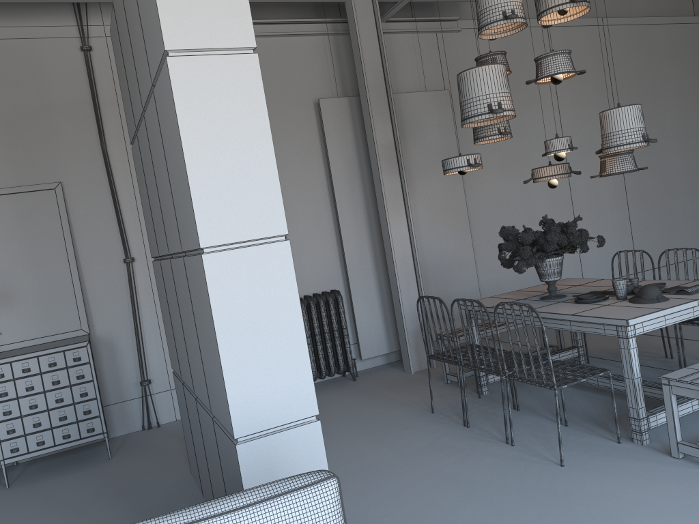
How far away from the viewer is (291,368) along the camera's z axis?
267cm

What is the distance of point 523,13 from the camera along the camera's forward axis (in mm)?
4207

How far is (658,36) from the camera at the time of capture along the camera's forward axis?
8724 millimetres

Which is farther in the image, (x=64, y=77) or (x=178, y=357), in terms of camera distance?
(x=64, y=77)

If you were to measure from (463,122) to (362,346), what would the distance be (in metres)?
2.91

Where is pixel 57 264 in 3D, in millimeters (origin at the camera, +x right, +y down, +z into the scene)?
(-2645, 22, 5486)

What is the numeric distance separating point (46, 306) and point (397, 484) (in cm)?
359

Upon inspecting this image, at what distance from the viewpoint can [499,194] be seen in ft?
24.8

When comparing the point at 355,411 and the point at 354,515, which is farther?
the point at 355,411

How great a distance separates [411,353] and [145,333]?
268 cm

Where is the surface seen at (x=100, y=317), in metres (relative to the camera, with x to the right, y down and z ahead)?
(-2.35, 0.52, 5.71)

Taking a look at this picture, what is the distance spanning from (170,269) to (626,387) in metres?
2.85

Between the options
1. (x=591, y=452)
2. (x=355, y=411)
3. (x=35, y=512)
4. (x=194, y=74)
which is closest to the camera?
(x=194, y=74)

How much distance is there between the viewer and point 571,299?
15.1 ft

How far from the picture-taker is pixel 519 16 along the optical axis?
13.6 ft

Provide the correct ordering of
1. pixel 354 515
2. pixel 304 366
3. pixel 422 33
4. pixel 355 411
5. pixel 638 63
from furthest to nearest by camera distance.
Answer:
1. pixel 638 63
2. pixel 422 33
3. pixel 355 411
4. pixel 354 515
5. pixel 304 366

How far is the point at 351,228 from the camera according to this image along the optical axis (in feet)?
21.5

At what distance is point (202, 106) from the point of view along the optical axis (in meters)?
2.52

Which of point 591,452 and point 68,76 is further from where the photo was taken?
point 68,76

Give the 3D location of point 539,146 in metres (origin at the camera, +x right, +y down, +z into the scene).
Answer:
(2.46, -1.50, 7.83)

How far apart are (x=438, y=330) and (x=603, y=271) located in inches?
111

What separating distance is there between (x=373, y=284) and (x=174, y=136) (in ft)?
13.9

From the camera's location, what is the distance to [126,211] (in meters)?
5.81
